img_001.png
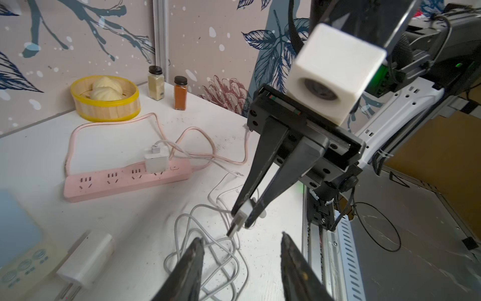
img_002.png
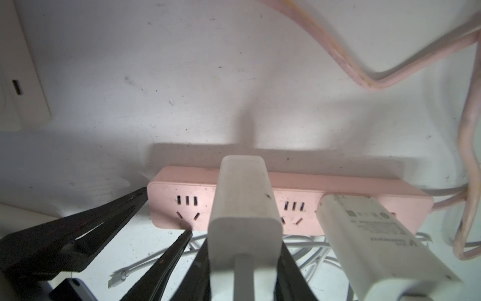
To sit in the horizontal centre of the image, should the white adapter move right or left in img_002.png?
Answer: Left
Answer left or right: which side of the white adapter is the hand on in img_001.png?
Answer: Right
